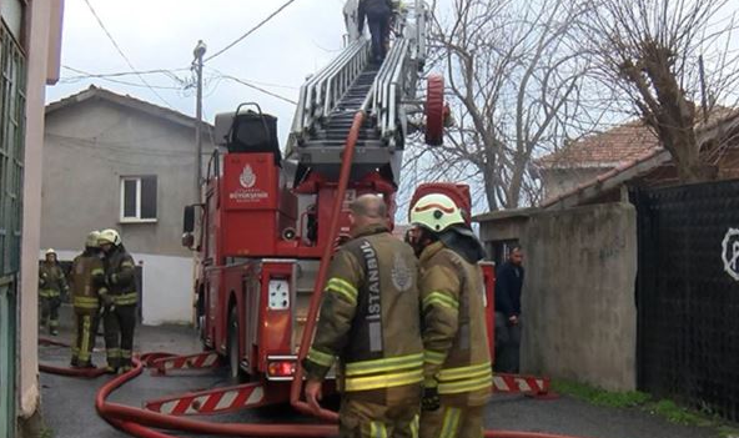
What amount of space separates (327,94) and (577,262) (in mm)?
3598

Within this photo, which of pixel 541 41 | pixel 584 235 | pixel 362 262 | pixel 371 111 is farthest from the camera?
pixel 541 41

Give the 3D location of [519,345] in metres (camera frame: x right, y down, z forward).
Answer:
(1.88, 1.57, 12.10)

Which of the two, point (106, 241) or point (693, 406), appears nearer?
point (693, 406)

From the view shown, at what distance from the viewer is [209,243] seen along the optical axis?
12578mm

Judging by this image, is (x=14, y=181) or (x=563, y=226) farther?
(x=563, y=226)

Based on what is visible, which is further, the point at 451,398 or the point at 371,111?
the point at 371,111

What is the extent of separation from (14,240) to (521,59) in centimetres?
1550

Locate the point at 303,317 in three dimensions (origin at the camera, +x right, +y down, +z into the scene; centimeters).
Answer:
(-55, 83, 817)

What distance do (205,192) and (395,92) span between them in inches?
188

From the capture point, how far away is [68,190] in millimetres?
26066

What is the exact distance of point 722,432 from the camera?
783 centimetres

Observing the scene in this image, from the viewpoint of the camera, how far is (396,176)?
361 inches

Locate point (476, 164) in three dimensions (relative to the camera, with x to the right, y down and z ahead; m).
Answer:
(2.20, -1.13, 20.07)

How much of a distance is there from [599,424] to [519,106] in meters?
12.0

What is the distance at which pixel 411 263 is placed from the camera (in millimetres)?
4756

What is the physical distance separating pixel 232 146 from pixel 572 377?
4.67 metres

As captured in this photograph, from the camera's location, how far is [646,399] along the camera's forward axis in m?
9.33

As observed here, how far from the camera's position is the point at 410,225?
524 cm

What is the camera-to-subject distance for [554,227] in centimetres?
1175

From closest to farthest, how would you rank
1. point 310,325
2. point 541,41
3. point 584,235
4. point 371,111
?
point 310,325 < point 371,111 < point 584,235 < point 541,41

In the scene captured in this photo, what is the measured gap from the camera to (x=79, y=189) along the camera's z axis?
26.1 m

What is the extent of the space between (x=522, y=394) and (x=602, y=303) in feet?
4.23
